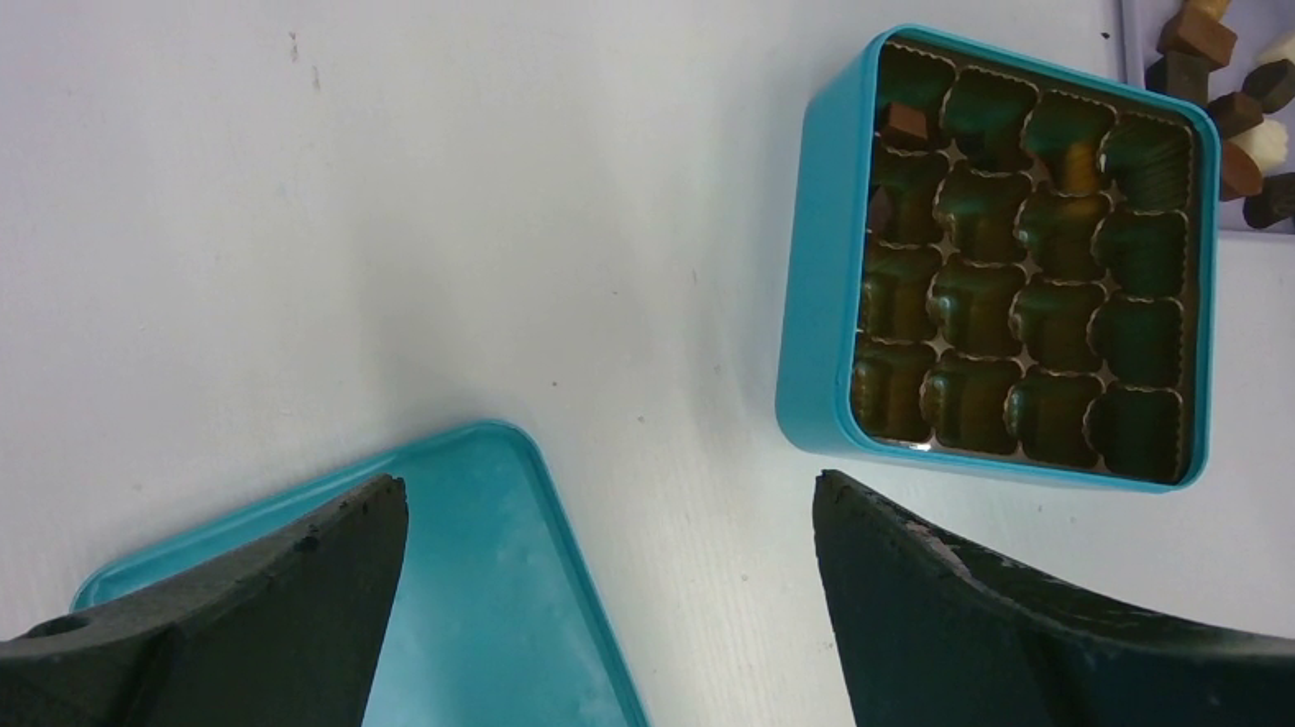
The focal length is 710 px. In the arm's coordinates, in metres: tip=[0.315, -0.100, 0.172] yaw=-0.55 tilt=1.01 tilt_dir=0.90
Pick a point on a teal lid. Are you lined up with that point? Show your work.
Teal lid: at (468, 624)
Going straight down, the gripper lands at: (541, 483)
Offset right in the picture ≈ -0.030 m
Offset up in the picture ≈ -0.058 m
Picture right, in the arm's axes = (cos(yaw), sin(yaw)) = (cos(-0.55), sin(-0.55)) = (0.853, -0.523)
Picture up, in the arm's axes = (-sin(yaw), cos(yaw)) = (0.523, 0.853)
Move = offset right · picture right + offset up · picture up = -0.030 · (0.853, -0.523) + (-0.058) · (0.523, 0.853) = (-0.056, -0.034) m
New position = tip + move = (0.315, -0.100) + (-0.056, -0.034) = (0.259, -0.134) m
Length of the move = √((-0.056)² + (-0.034)²) = 0.066 m
Lined up (within 0.02 m)? 0.066 ≥ 0.02, so no
